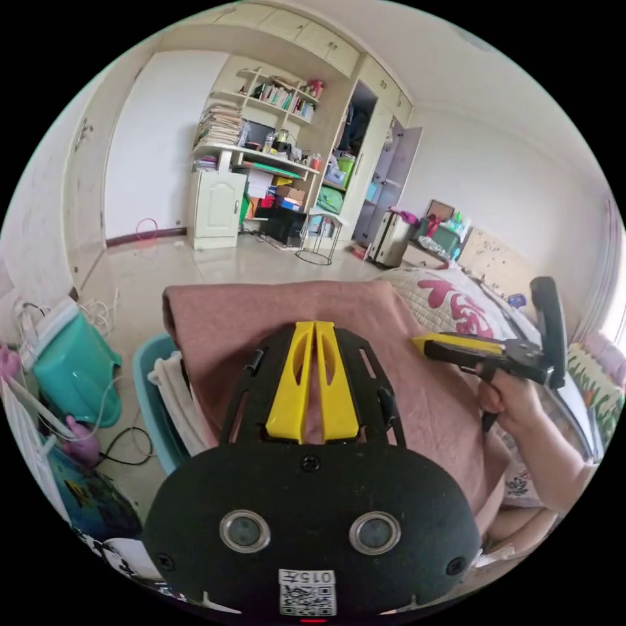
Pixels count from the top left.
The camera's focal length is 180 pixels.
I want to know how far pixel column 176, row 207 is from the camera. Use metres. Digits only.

1.15

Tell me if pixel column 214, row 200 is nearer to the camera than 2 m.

yes

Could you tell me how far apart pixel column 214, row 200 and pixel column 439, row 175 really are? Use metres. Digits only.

2.63

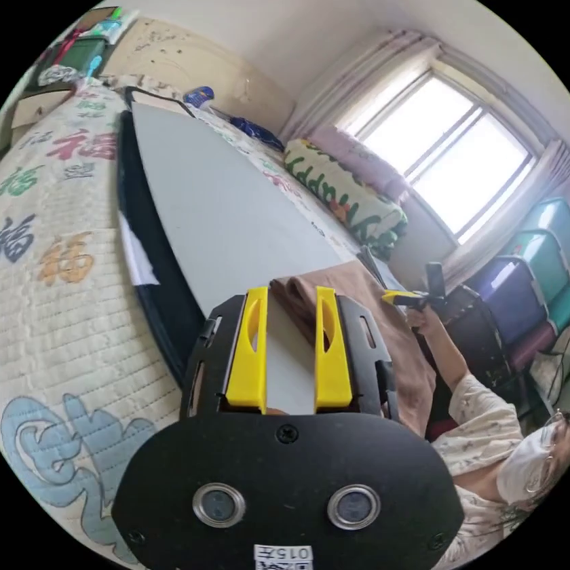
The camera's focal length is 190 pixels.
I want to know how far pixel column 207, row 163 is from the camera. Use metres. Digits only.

0.40

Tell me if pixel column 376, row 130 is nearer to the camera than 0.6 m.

no

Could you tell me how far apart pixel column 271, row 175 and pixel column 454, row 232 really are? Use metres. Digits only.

1.58

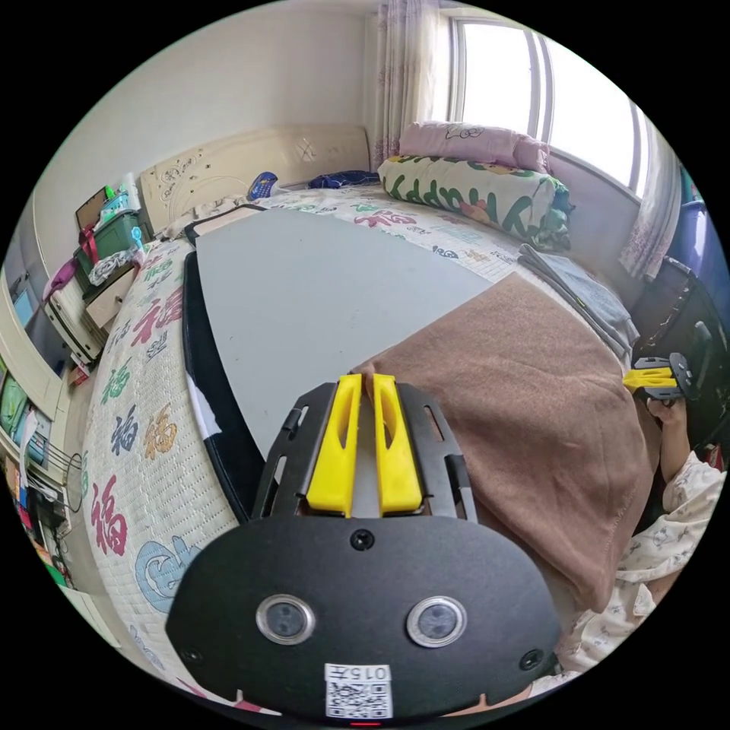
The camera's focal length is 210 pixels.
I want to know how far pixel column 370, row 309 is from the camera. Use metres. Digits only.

0.28

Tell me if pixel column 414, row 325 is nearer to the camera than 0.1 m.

no

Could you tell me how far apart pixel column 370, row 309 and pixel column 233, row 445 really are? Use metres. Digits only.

0.23

